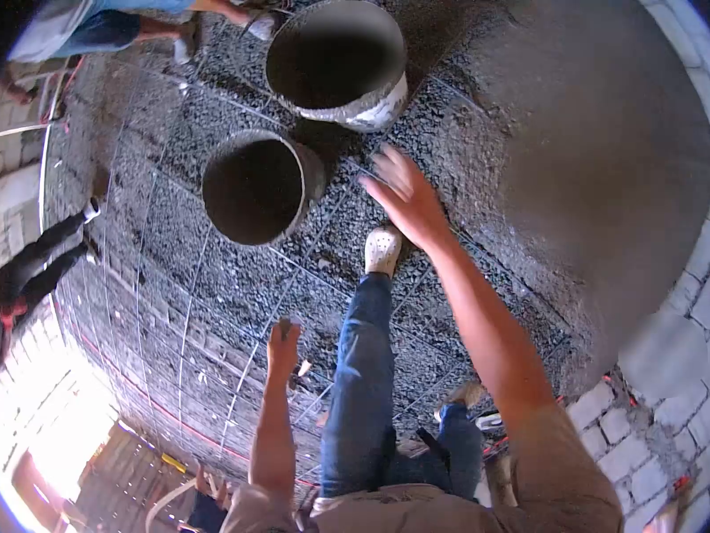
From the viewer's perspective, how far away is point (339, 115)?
49.4 centimetres

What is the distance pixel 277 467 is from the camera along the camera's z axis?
0.360 meters

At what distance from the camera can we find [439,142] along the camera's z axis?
79.0 cm

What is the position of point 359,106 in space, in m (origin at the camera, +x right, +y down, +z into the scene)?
(0.006, -0.312, 0.467)

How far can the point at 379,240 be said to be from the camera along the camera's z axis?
0.912 meters

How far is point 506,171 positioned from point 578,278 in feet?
1.705

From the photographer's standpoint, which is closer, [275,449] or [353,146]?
[275,449]

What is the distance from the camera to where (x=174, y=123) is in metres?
0.867

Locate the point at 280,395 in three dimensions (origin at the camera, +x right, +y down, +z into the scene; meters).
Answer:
(-0.146, 0.246, 0.472)

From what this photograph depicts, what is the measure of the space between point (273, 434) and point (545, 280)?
0.998m

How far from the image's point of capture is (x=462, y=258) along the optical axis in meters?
0.333

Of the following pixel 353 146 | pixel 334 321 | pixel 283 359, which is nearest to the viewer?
pixel 283 359

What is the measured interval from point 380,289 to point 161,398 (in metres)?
2.184

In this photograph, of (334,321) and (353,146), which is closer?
(353,146)

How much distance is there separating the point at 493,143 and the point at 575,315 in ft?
2.668

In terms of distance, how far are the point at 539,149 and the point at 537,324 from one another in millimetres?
750

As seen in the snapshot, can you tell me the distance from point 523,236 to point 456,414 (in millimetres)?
760

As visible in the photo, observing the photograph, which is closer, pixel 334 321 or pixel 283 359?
pixel 283 359

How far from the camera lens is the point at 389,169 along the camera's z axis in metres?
0.380

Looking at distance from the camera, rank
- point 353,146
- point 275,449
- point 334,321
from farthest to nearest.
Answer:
point 334,321
point 353,146
point 275,449

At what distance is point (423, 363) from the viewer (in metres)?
1.149

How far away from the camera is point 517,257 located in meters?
0.831

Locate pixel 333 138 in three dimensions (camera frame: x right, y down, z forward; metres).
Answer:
(-0.072, -0.420, 0.829)
